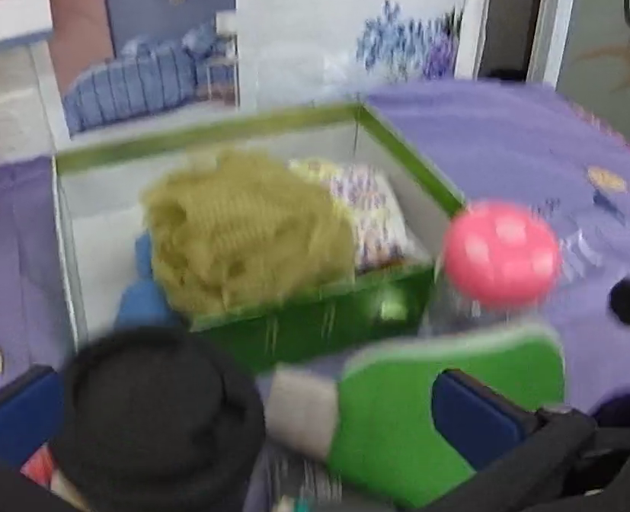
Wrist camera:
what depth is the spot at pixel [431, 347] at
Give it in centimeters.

Around 26.5 centimeters.

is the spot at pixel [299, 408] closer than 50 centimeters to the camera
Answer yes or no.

yes

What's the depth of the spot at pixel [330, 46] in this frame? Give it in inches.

22.7 inches, roughly.

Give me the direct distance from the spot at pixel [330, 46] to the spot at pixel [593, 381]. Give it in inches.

It comes to 16.4 inches.

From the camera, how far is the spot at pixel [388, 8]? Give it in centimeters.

It's 58.0 centimeters away.

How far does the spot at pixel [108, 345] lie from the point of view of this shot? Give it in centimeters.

About 21.2 centimeters from the camera.

